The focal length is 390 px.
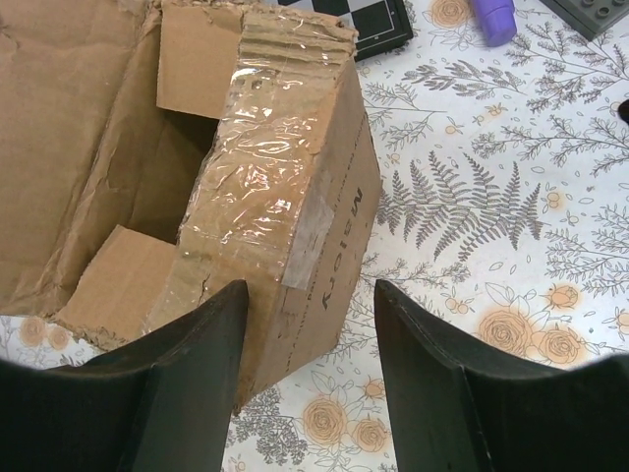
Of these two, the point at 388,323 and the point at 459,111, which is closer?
the point at 388,323

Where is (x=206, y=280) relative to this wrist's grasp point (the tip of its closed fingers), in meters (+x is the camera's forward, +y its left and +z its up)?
(0.006, 0.042, 0.003)

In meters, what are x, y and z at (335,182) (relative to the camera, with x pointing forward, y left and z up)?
(0.191, -0.010, 0.029)

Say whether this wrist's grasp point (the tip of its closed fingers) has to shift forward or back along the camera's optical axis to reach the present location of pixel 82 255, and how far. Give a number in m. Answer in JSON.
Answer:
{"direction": "forward", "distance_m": 0.034}

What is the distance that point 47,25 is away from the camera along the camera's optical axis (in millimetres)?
166

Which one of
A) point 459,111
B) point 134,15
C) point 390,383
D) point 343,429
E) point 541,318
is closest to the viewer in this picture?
point 390,383

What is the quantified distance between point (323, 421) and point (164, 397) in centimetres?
30.9

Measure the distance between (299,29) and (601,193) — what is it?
0.294 metres

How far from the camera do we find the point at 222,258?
155 millimetres

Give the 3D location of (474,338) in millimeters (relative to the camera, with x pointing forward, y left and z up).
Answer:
(90, -37, -23)

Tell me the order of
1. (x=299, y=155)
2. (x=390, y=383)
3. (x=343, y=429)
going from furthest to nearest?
(x=343, y=429) > (x=299, y=155) > (x=390, y=383)

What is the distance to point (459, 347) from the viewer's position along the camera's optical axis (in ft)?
0.276

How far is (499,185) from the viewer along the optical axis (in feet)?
1.111

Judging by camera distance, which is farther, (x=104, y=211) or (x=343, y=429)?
(x=343, y=429)

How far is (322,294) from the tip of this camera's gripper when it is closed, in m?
0.082

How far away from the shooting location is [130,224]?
0.204 meters

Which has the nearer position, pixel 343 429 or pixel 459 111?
pixel 343 429

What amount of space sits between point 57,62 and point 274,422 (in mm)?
318

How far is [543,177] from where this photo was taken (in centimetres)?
33.0

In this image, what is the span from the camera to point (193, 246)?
158 millimetres

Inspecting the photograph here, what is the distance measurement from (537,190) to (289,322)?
0.874ft

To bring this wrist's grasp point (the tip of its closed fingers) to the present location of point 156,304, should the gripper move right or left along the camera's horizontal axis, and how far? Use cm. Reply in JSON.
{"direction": "left", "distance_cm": 6.4}

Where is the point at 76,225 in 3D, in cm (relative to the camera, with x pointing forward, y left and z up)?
(18.0, 11.2, 0.7)

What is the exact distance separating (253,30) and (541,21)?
0.323 meters

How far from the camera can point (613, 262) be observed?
0.305 meters

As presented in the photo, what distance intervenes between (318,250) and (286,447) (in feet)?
0.790

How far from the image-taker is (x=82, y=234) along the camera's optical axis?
18.1cm
